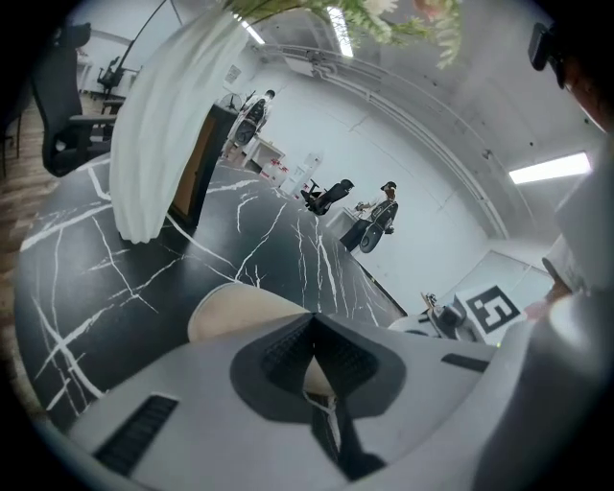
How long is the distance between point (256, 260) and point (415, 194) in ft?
10.788

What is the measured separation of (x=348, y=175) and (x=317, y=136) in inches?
46.80

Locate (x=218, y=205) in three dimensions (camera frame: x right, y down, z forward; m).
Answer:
(-0.175, -0.071, 0.243)

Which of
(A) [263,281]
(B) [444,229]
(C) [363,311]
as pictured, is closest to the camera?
(A) [263,281]

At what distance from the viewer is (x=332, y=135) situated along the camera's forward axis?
2.741 meters

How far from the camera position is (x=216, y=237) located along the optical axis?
19.1 centimetres

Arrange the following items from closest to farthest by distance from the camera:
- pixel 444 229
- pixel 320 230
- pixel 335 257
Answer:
pixel 335 257, pixel 320 230, pixel 444 229

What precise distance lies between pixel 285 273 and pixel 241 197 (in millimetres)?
228

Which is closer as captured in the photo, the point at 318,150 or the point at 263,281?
the point at 263,281

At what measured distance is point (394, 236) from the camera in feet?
8.772

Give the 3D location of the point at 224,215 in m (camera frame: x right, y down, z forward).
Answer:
(-0.156, -0.051, 0.239)

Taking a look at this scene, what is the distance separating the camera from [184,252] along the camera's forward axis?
13.9cm

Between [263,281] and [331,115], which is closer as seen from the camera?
[263,281]

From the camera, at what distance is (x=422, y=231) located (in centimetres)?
248.6

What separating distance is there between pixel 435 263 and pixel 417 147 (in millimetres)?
2445

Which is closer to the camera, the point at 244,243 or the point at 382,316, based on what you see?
the point at 244,243

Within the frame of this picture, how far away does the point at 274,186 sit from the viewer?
23.99 inches

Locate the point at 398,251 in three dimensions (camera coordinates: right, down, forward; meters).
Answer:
(1.805, 0.178, 2.686)

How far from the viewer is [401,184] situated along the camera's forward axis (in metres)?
2.507

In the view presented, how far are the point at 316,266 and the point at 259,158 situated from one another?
4.015m

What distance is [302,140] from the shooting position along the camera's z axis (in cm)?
294.9

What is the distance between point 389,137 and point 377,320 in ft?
11.431

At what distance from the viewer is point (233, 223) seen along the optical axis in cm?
24.0
